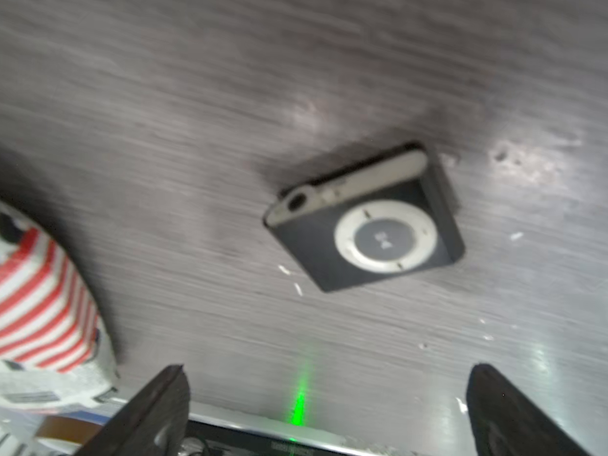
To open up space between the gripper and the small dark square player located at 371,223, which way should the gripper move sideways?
Left
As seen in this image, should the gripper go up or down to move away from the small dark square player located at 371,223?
Down
